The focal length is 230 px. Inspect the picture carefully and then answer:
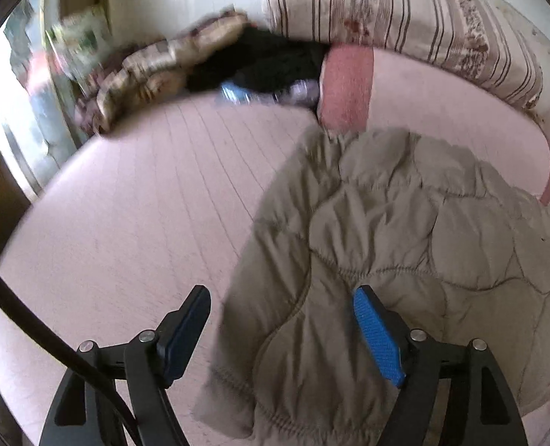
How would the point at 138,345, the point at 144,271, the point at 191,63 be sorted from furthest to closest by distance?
the point at 191,63
the point at 144,271
the point at 138,345

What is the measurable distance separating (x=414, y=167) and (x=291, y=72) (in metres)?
0.423

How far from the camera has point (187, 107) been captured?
0.465 m

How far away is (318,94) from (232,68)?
0.764 ft

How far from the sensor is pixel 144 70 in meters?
0.417

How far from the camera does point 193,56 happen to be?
1.421ft

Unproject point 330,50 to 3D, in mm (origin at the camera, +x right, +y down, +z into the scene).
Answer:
(126, -405, 418)

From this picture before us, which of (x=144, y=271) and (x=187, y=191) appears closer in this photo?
(x=144, y=271)

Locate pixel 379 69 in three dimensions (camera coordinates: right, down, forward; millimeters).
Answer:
(211, -318, 362)

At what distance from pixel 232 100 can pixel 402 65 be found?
38.9 cm

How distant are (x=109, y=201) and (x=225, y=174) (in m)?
0.191

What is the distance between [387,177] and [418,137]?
94 millimetres

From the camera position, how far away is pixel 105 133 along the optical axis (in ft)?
1.389

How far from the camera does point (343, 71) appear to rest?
395 millimetres

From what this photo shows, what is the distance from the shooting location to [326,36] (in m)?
0.392

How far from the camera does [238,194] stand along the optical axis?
0.304 metres

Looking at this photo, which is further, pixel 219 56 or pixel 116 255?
pixel 219 56

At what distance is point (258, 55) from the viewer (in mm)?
471

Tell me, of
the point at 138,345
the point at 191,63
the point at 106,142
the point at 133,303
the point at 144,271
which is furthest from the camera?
the point at 191,63

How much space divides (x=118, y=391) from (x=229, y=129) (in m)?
0.434

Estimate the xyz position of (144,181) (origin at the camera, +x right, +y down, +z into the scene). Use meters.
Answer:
(-0.205, -0.065, 0.318)

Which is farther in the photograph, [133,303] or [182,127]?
[182,127]

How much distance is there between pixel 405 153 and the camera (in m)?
0.201
